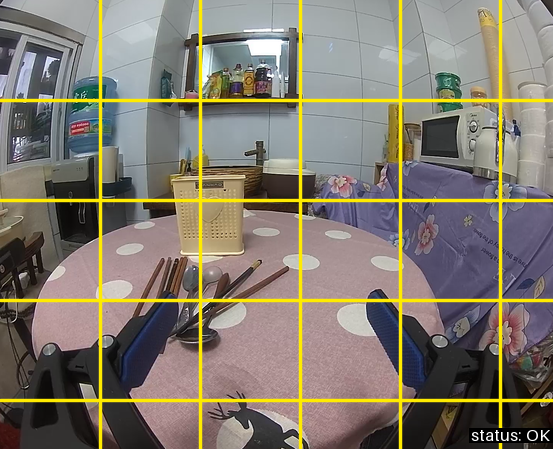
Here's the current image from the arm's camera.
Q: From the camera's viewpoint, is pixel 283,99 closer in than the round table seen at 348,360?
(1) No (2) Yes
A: 1
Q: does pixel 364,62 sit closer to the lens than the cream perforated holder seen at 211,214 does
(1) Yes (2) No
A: 2
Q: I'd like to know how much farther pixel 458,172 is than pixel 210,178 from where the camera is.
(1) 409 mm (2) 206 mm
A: 2
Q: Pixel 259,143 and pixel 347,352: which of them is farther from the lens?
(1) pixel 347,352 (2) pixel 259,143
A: 2
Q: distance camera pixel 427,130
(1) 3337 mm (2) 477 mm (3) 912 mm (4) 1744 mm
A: 3
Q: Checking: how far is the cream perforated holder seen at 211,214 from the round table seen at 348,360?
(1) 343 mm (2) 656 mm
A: 1
